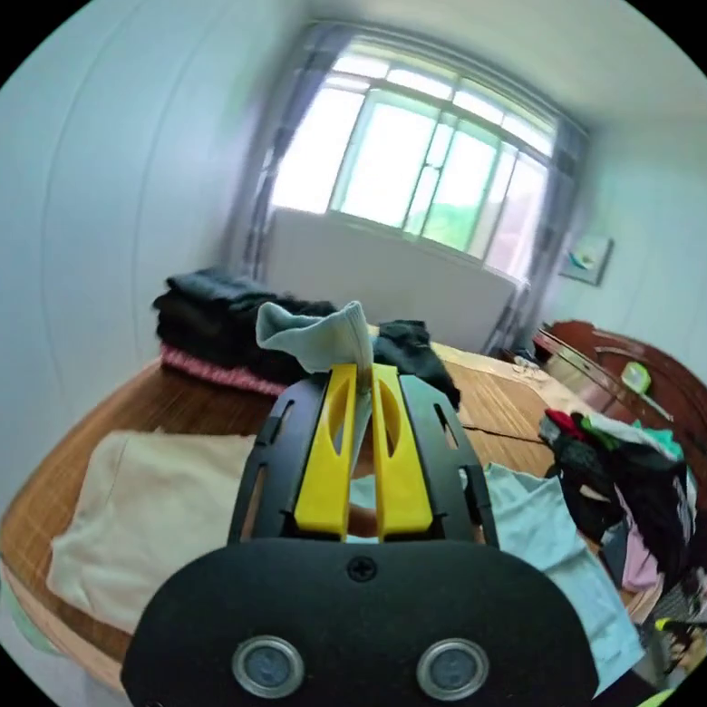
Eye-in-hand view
Checking: how far is the point at (224,178) from my camera right now? Use m. Leave out the unit. 1.7
Less than 4.7 m between the lens and the point at (469,273)? yes
depth from camera for the point at (350,242)
Use m. Leave out the unit. 2.2
How distant is the point at (487,185) from the point at (224,178)? Use m. Leave out the unit. 2.5
What distance is the point at (439,322) from the camera at? Use m. Leave out the unit. 2.5
Please tell me the depth of the point at (453,186) as seen from the camera. Use m. Leave out the unit. 2.1
